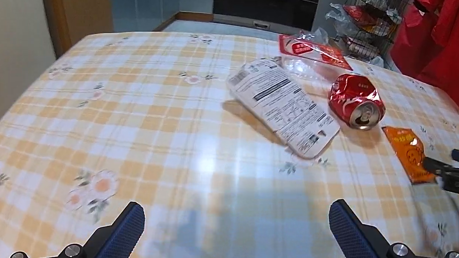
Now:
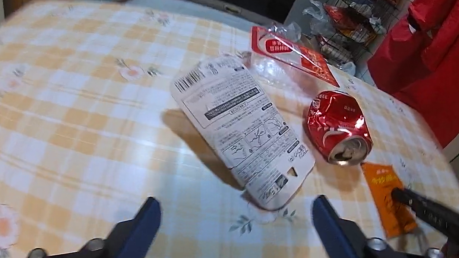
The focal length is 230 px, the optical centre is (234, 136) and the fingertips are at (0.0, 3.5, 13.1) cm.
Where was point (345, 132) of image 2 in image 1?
[358, 100]
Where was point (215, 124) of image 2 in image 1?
[261, 104]
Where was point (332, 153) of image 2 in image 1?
[351, 118]
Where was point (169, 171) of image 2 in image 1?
[233, 137]
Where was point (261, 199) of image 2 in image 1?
[300, 150]
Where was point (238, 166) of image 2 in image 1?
[281, 129]
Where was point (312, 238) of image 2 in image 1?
[343, 178]
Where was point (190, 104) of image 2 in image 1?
[242, 93]
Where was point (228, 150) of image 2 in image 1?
[272, 120]
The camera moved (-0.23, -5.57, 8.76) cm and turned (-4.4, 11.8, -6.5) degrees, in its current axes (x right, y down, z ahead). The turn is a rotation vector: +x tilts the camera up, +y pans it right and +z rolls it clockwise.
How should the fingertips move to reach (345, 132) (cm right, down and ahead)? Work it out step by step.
In image 1: (358, 100)
Lens distortion: too large to triangulate
Depth by eye ~ 24.3 cm
Right of the camera ~ 12.8 cm
Down from the camera ~ -0.5 cm
From the fingertips = (right, down, depth) - fingertips = (12.8, -0.5, 24.3) - (0.0, 3.5, 13.1) = (12.8, -4.0, 11.2) cm
Between the fingers? no
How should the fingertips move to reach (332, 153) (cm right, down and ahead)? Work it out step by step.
In image 1: (351, 118)
Lens distortion: large, but it has little effect on this depth
Without the rotation = (351, 118) rotated by (4.4, -11.8, 6.5) degrees = (299, 112)
Shift in y = 112 - 153 = -41 px
Pixels from centre = 112 - 136 = -24 px
Depth = (focal length * move down - pixels from centre * move ahead) / shift = (230 * (-5.57) - (-24) * 8.76) / (-41) = (-1281.1 - (-210.24)) / (-41) = -1070.86 / (-41) = 26.1 cm
Right of the camera ~ 11.8 cm
Down from the camera ~ 2.0 cm
From the fingertips = (right, down, depth) - fingertips = (11.8, 2.0, 26.1) - (0.0, 3.5, 13.1) = (11.8, -1.5, 13.0) cm
Between the fingers? no
